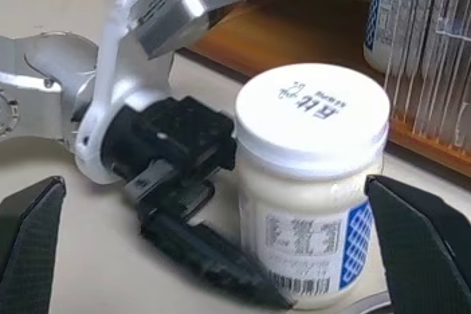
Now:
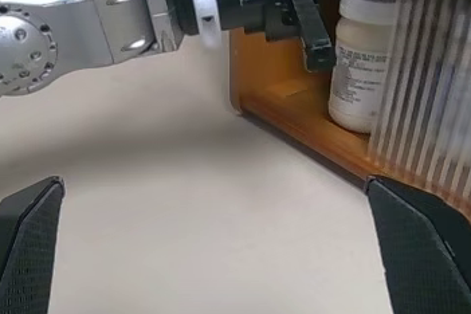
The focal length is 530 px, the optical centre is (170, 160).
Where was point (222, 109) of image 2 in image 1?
hidden
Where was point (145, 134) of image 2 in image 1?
hidden
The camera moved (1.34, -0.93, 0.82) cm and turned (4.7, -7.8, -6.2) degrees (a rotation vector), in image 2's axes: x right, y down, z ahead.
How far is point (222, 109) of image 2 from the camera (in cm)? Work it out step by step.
Match in image 1: hidden, so can't triangulate
Depth by eye ≈ 42.1 cm
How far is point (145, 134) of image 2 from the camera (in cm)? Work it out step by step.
Match in image 1: hidden, so can't triangulate
Depth by eye ≈ 39.6 cm
